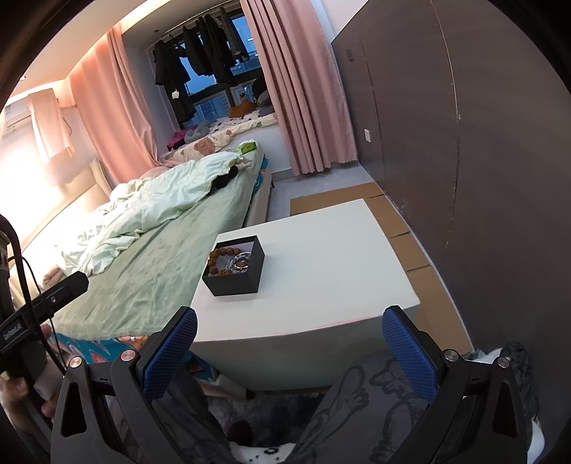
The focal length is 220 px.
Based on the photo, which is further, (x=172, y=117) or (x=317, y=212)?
(x=172, y=117)

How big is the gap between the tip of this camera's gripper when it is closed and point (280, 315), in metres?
0.254

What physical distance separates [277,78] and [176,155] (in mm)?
1226

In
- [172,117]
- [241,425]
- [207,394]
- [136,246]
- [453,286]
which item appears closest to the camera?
[241,425]

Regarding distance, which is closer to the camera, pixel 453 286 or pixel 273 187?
pixel 453 286

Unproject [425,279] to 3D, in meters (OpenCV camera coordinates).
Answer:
(0.583, 0.144, 0.794)

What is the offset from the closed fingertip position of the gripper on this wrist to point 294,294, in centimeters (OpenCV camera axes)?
(1.1, 5.3, 26.9)

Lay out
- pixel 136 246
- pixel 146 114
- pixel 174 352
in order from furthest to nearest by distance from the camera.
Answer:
pixel 146 114, pixel 136 246, pixel 174 352

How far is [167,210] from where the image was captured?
895 mm

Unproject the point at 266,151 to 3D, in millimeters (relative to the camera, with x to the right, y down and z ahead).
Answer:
(-202, -870, 1907)

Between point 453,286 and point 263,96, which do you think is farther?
point 263,96

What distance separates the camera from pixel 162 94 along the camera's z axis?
6.805 feet

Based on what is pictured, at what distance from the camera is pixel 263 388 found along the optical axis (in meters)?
0.550

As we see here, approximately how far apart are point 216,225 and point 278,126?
143.4 centimetres

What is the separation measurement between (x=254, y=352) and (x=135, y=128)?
7.339ft

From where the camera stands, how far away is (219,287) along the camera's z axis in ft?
1.414

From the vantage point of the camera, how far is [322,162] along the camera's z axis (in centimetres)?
183.3

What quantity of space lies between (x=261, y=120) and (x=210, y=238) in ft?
5.004

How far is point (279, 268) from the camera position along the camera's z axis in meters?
0.466

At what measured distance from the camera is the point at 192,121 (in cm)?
245.0

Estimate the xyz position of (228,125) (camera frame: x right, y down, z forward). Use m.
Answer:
(-0.665, -1.327, 2.116)

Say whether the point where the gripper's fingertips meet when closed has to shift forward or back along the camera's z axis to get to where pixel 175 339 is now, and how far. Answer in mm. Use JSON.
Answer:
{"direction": "back", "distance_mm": 47}

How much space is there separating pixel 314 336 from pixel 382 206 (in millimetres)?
1166

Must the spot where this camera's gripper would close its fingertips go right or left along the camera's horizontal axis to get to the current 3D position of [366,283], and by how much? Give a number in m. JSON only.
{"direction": "right", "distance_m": 0.135}

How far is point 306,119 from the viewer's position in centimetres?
157.6

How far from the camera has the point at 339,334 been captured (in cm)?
33.5

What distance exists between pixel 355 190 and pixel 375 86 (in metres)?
0.787
